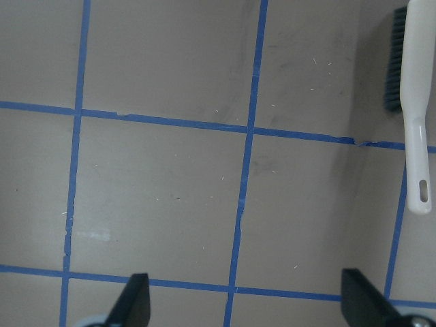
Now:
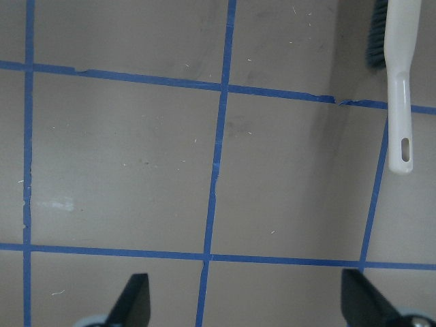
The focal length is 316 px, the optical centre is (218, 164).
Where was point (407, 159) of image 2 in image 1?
[425, 200]
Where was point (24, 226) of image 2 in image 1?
[65, 254]
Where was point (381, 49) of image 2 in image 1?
[397, 95]
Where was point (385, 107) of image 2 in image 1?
[403, 149]
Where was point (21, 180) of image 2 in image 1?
[65, 212]
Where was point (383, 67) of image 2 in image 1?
[400, 111]
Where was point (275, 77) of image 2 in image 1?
[297, 120]
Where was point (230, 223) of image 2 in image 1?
[254, 257]
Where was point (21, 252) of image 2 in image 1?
[60, 278]
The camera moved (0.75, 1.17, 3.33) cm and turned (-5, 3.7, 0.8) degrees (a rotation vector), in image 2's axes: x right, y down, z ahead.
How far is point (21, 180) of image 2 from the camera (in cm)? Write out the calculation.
In image 1: (65, 212)
Lens distortion: small
Without the rotation = (65, 212) rotated by (5, -3.7, -0.8) degrees = (41, 188)
Shift in x = 41 - 21 = 20 px
Pixels from centre = 41 - 218 = -177 px
Depth = (focal length · move right - pixels from centre · move ahead) / shift = (316 · 0.75 - (-177) · 3.33) / 20 = (237 - (-589.41)) / 20 = 826.41 / 20 = 41.3 cm
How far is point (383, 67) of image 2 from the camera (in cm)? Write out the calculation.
In image 1: (400, 111)
Lens distortion: small
Without the rotation = (400, 111) rotated by (5, -3.7, -0.8) degrees = (376, 82)
Shift in y = 82 - 67 = 15 px
Pixels from centre = 82 - 164 = -82 px
Depth = (focal length · move down - pixels from centre · move ahead) / shift = (316 · 1.17 - (-82) · 3.33) / 15 = (369.72 - (-273.06)) / 15 = 642.78 / 15 = 42.9 cm
